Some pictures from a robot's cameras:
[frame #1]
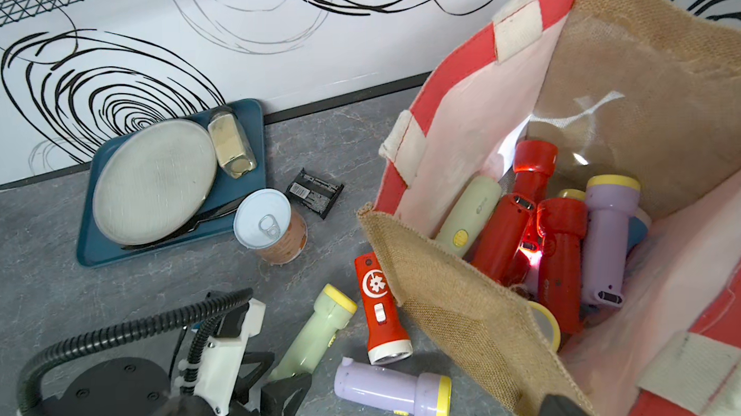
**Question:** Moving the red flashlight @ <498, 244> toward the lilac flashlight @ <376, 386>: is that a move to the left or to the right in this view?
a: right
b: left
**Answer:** b

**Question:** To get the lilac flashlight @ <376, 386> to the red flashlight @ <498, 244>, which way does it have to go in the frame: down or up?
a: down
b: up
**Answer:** b

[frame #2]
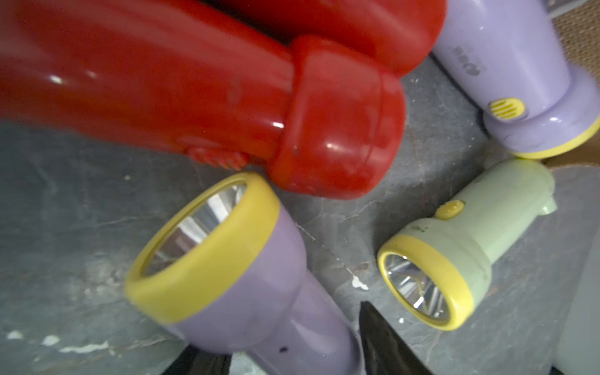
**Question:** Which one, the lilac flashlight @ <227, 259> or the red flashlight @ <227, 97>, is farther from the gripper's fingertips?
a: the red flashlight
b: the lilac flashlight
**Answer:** a

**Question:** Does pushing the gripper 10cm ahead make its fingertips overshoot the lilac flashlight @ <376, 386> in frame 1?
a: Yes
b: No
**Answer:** b

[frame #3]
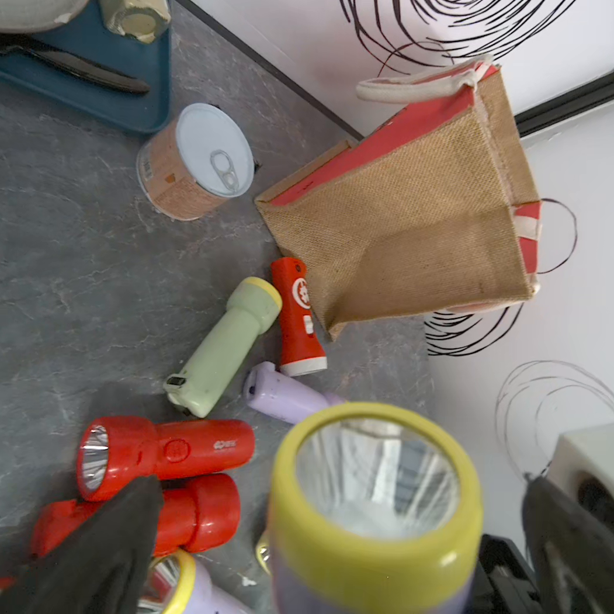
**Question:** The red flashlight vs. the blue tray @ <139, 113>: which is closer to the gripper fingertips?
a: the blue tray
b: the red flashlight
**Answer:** b

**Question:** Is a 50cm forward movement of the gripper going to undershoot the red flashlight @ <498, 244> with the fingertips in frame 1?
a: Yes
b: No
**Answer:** b

